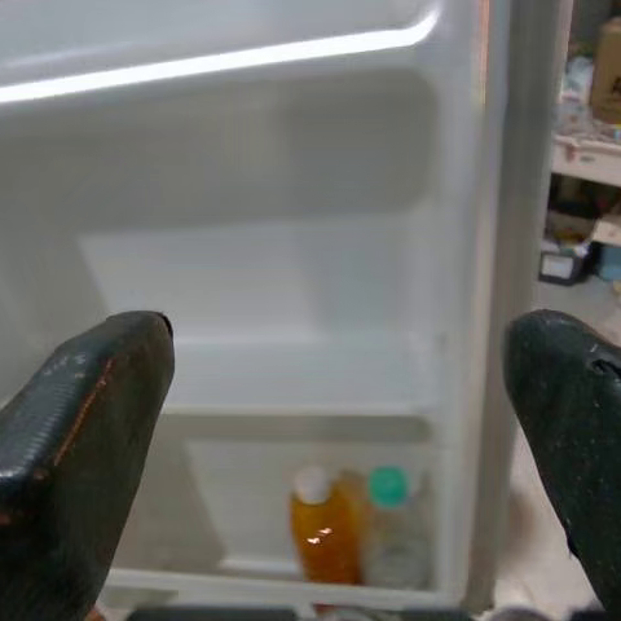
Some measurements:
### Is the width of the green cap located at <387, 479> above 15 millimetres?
yes

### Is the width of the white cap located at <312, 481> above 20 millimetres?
yes

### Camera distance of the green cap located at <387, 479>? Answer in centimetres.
Approximately 44 centimetres.

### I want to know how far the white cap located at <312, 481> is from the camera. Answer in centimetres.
About 48 centimetres.

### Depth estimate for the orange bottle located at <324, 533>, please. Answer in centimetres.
Looks like 48 centimetres.

